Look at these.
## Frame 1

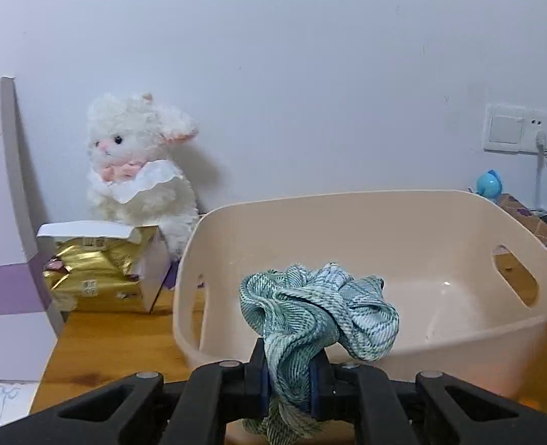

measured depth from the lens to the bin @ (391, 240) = 39.4 cm.
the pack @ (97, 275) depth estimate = 40.2 cm.
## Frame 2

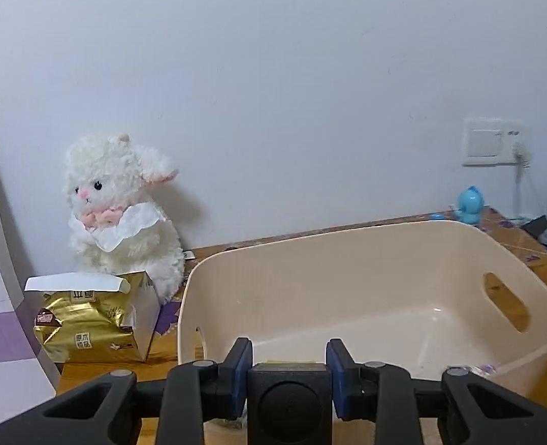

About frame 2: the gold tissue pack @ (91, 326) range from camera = 38.5 cm.
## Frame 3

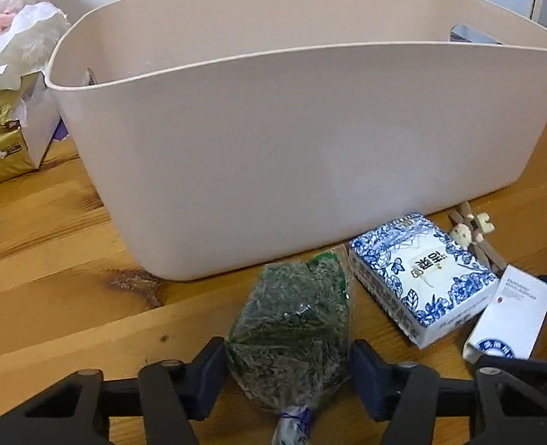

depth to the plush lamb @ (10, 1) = 27.4 cm.
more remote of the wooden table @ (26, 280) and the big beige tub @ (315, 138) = The wooden table.
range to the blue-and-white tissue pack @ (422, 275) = 15.6 cm.
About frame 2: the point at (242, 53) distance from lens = 50.1 cm.
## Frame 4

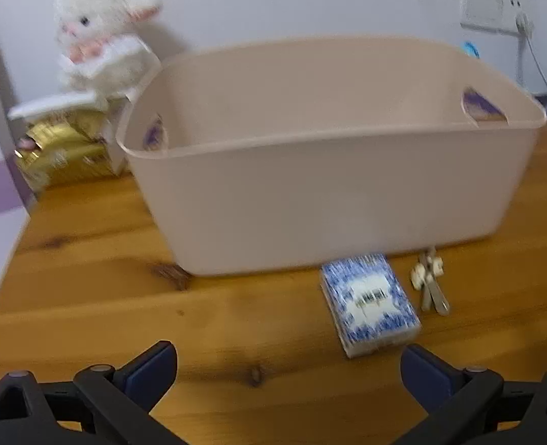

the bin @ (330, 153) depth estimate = 20.0 cm.
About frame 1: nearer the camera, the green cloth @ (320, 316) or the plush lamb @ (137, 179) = The green cloth.
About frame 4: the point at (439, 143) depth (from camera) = 20.1 cm.
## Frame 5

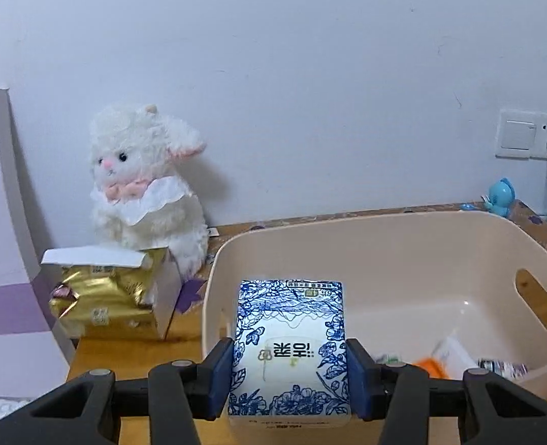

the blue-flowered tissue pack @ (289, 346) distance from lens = 14.1 cm.
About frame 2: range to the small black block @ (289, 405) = 11.7 cm.
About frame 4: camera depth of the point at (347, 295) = 23.1 cm.
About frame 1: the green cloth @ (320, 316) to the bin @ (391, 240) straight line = 29.0 cm.
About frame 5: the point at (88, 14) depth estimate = 42.6 cm.
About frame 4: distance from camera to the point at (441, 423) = 6.5 cm.
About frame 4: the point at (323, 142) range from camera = 19.5 cm.
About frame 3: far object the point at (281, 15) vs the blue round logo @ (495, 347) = The point at (281, 15).
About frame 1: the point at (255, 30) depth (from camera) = 50.1 cm.
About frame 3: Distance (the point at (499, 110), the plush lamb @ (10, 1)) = 44.2 cm.
